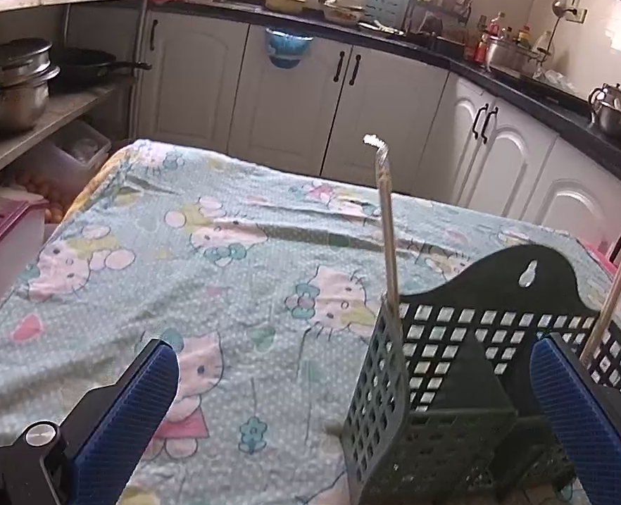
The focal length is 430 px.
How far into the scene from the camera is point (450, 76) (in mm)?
1586

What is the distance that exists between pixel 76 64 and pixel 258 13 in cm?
70.6

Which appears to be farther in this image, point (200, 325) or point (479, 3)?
point (479, 3)

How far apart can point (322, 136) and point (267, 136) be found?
228 mm

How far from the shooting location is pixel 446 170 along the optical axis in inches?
61.51

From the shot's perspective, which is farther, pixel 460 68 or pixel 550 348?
pixel 460 68

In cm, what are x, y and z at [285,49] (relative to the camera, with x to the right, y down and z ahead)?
(-10.0, -72.5, 144.2)

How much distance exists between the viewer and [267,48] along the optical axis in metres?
1.54

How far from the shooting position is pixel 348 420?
0.906ft

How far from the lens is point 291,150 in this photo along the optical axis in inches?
70.41

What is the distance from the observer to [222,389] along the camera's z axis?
0.976 ft

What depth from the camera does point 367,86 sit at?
5.361 ft

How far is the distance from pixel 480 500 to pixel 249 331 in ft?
0.73

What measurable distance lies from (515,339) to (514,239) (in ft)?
1.33

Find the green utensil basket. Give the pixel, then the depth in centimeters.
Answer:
(460, 378), 24.8 centimeters

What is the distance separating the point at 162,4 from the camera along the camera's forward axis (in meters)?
1.42

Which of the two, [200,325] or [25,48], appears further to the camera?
[25,48]

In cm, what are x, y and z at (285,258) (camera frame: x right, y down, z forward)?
(-2.6, 0.7, 45.3)
